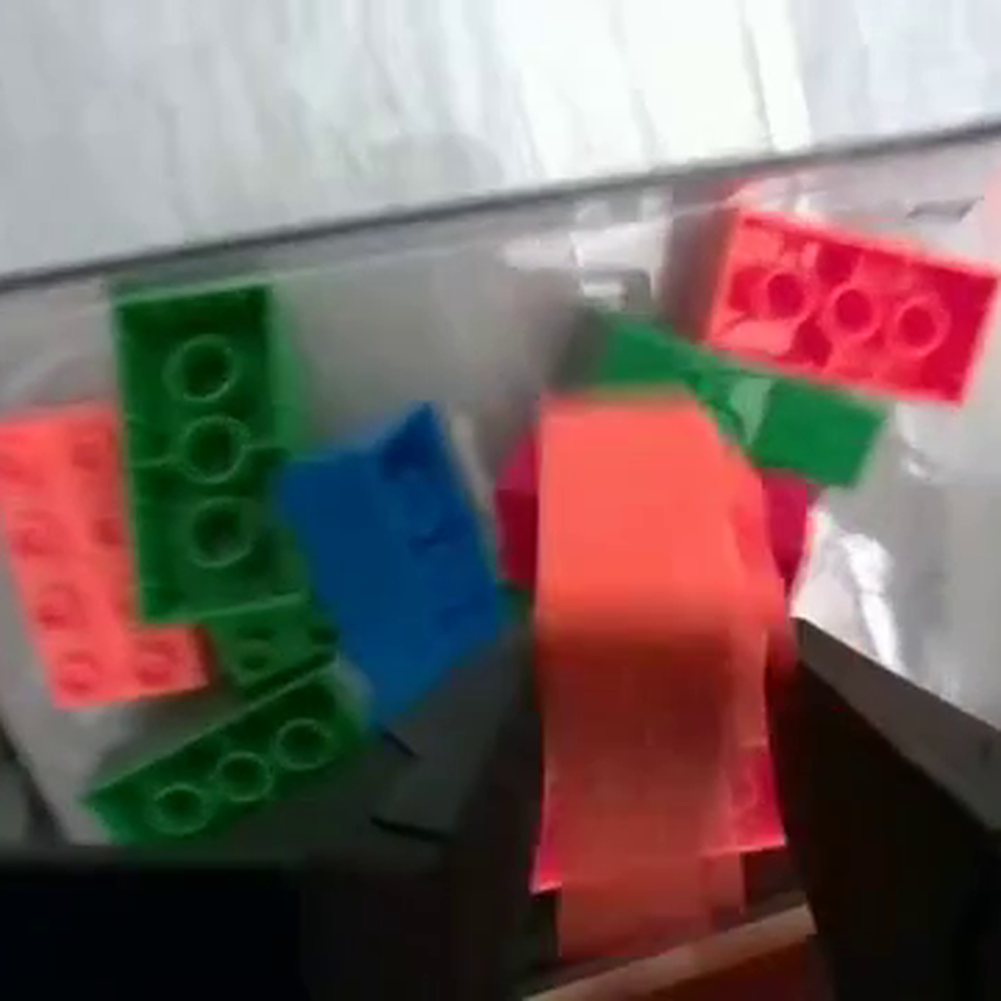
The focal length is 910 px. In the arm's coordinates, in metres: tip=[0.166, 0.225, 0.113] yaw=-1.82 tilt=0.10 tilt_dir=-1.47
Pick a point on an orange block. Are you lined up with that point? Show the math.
Orange block: at (640, 654)
Spot straight below the gripper: (671, 655)
Offset right in the image ≈ -0.006 m
Offset up in the image ≈ 0.009 m
Image right, in the arm's axes = (cos(yaw), sin(yaw)) = (cos(-1.82), sin(-1.82)) = (-0.247, -0.969)
Image up, in the arm's axes = (-sin(yaw), cos(yaw)) = (0.969, -0.247)
Move = offset right × image right + offset up × image up = -0.006 × (-0.247, -0.969) + 0.009 × (0.969, -0.247) = (0.010, 0.004) m
Target = tip + move = (0.166, 0.225) + (0.010, 0.004) = (0.176, 0.229) m
Length of the move = √(0.010² + 0.004²) = 0.011 m
Lined up (within 0.02 m)? 0.011 < 0.02, so yes
